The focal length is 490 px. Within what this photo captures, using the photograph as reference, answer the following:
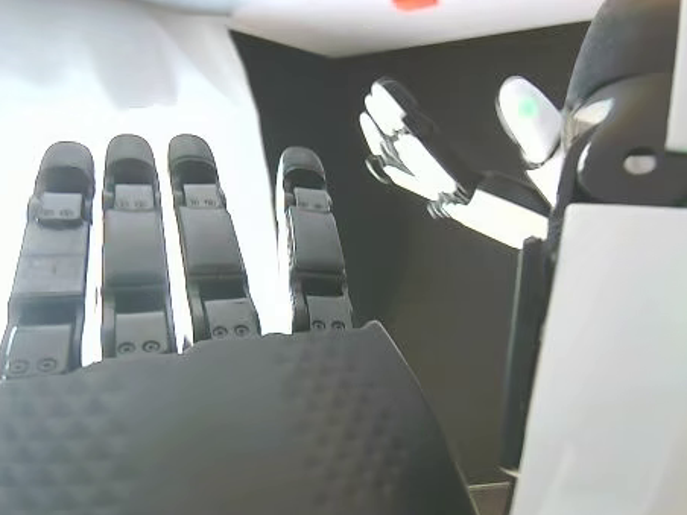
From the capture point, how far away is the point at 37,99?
0.402 meters

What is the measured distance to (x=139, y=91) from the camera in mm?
492

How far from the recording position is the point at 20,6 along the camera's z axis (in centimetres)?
40.6

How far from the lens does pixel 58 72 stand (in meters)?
0.421

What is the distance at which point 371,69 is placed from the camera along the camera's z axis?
34.34 inches

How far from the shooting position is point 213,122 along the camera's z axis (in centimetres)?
57.1

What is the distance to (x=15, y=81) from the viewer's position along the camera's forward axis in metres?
0.392

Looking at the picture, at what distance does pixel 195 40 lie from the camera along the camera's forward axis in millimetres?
564

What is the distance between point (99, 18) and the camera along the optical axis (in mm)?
466

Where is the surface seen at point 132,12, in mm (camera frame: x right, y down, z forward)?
(-211, -245, 500)
